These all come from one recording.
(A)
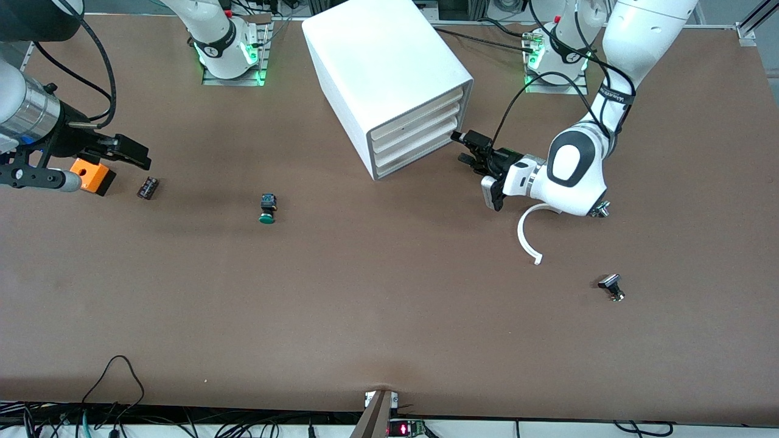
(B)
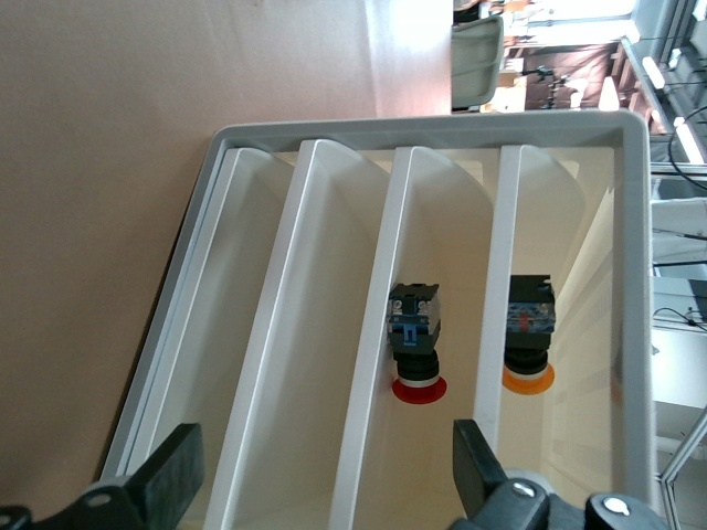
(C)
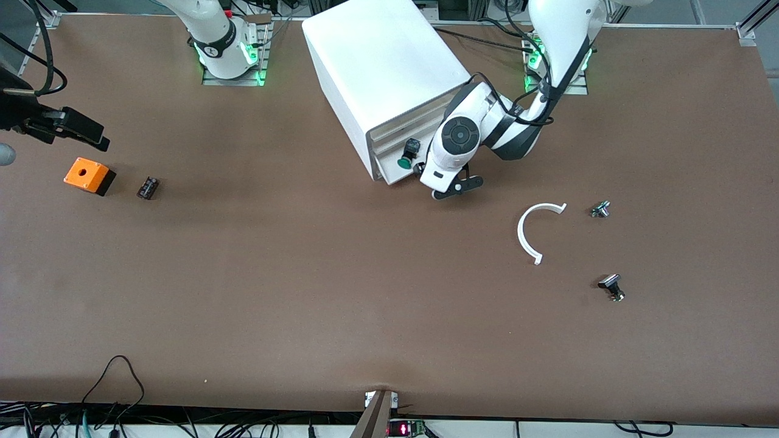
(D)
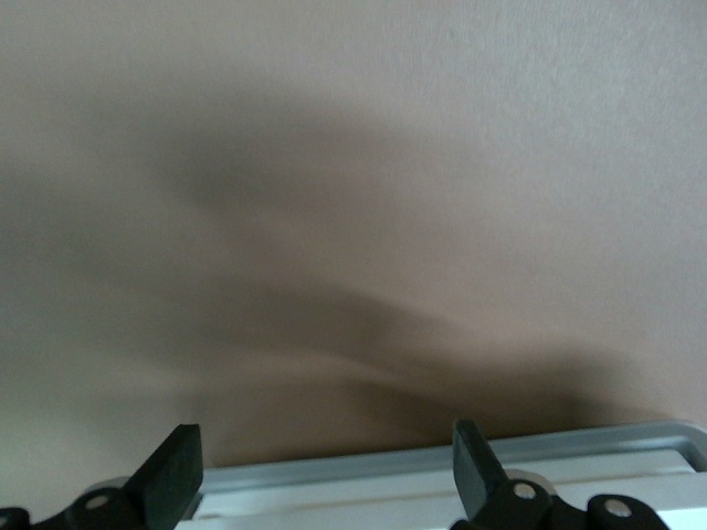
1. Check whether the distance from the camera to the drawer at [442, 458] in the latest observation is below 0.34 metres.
Yes
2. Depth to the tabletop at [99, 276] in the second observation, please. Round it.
Approx. 0.25 metres
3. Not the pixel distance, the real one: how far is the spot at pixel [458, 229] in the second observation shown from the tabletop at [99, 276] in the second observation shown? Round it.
Approx. 0.27 metres
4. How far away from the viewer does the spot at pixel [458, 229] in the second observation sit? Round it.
Approx. 0.36 metres
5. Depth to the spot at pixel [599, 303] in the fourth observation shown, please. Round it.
Approx. 0.19 metres
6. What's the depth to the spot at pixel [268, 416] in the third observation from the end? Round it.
Approx. 0.27 metres
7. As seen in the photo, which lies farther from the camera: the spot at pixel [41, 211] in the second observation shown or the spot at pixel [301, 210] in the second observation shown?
The spot at pixel [301, 210] in the second observation shown
